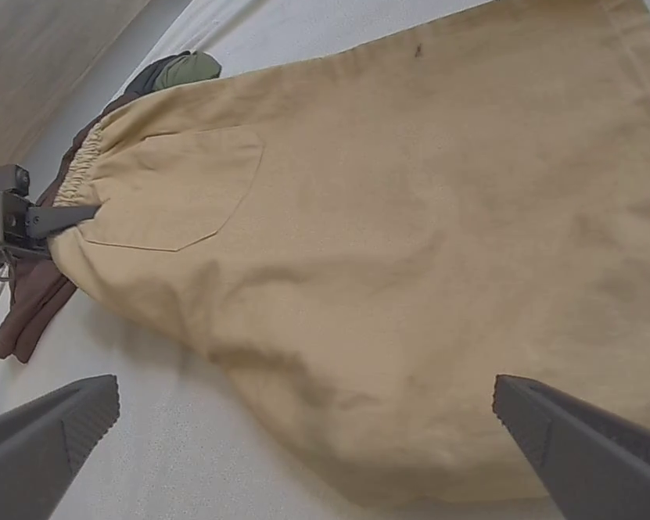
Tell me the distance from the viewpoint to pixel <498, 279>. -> 14.9cm
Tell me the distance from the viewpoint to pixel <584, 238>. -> 13.6cm
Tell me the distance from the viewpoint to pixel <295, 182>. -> 24.0cm
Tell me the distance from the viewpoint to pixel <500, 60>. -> 20.0cm
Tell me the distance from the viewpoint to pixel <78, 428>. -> 7.6cm
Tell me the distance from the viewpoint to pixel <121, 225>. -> 29.1cm
